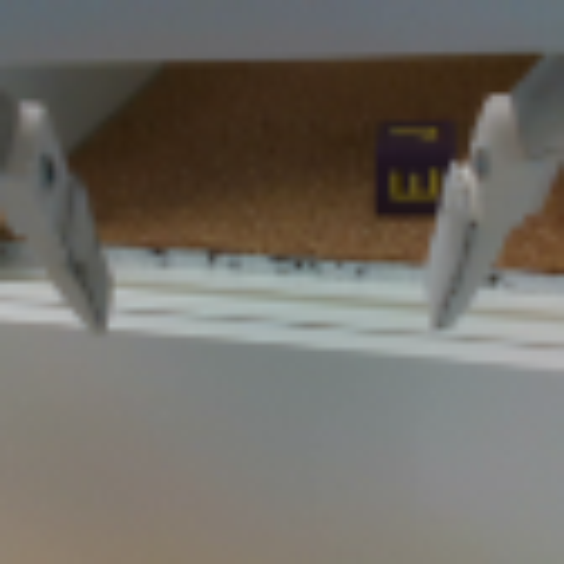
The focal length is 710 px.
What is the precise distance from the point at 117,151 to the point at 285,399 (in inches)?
7.94

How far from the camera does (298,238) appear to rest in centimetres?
32.4

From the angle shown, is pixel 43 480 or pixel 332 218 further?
pixel 43 480

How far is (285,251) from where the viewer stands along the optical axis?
0.316 m

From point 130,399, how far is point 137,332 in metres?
0.045

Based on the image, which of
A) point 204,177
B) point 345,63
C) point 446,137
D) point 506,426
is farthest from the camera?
point 345,63

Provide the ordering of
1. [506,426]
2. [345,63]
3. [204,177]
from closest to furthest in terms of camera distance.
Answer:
[506,426]
[204,177]
[345,63]

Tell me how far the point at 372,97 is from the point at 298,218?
0.520ft

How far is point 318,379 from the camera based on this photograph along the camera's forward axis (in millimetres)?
289

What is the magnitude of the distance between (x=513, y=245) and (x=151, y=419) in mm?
185

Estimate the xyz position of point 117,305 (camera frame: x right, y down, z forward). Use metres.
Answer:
(-0.075, 0.010, 0.311)

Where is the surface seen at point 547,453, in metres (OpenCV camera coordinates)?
(0.098, 0.065, 0.271)

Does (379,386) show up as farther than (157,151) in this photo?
No

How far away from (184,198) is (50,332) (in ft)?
0.321

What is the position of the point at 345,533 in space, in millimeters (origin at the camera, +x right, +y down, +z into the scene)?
(28, 122, 346)

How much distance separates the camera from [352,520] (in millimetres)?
339

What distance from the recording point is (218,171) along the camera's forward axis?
1.271ft

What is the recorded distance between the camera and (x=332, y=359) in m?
0.283

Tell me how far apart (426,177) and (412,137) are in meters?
0.020

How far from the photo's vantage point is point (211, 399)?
0.313 meters

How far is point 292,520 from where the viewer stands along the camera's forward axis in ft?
1.170

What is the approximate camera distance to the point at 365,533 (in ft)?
1.115

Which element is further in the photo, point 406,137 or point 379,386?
point 406,137
